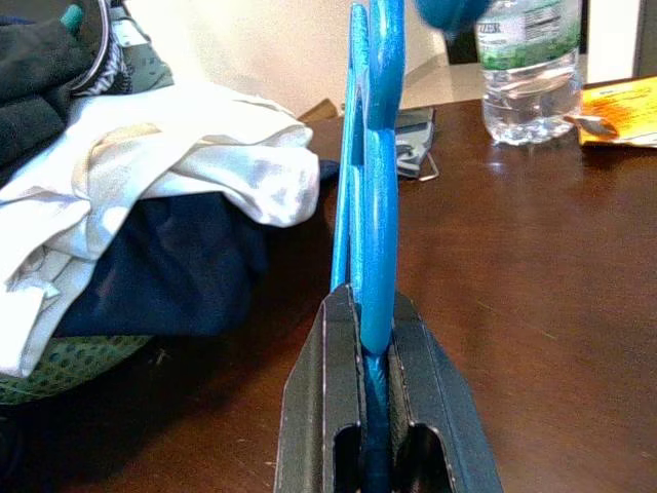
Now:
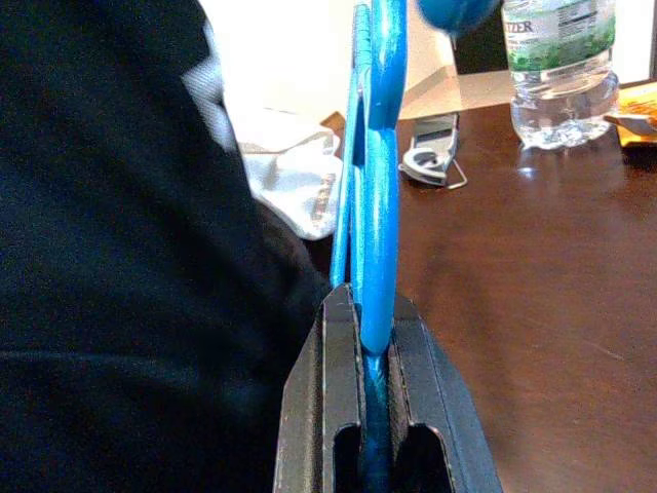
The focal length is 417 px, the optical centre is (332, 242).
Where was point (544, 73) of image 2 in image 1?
[511, 73]
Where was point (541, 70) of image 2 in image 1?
[509, 70]
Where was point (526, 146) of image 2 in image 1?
[495, 141]
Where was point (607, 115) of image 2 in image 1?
[567, 115]
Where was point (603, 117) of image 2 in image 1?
[564, 117]
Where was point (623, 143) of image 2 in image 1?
[581, 142]
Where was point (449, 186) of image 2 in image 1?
[421, 178]
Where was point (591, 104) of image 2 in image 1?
[556, 103]
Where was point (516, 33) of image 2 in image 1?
[487, 33]
